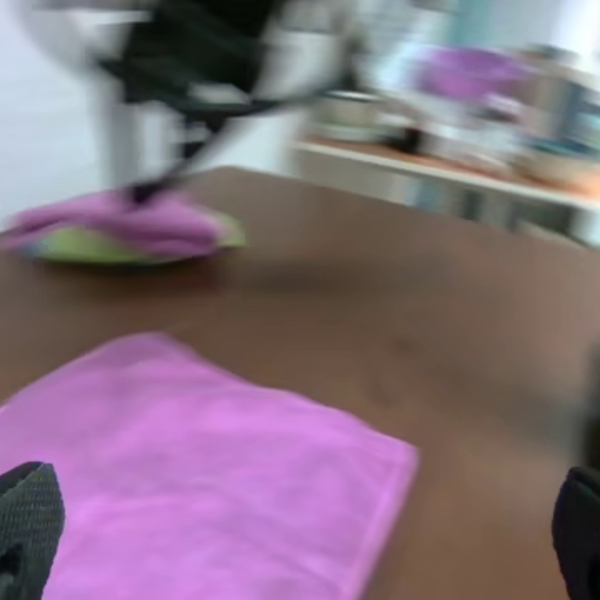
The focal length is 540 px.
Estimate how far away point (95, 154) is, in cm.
85.6
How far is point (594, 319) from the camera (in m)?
0.661
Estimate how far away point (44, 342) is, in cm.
50.2
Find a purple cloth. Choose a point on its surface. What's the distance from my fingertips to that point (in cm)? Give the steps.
Where the fingertips would meet: at (296, 492), depth ≈ 9.5 cm
Purple cloth: at (167, 227), depth ≈ 65.9 cm
Ahead = object depth − fingertip depth = 65.9 − 9.5 = 56.4 cm
Right of the fingertips ≈ -16.3 cm
Down from the fingertips ≈ -12.4 cm
Straight-line distance = √(ahead² + right² + down²) = √(56.4² + (-16.3)² + (-12.4)²) = 60.0 cm
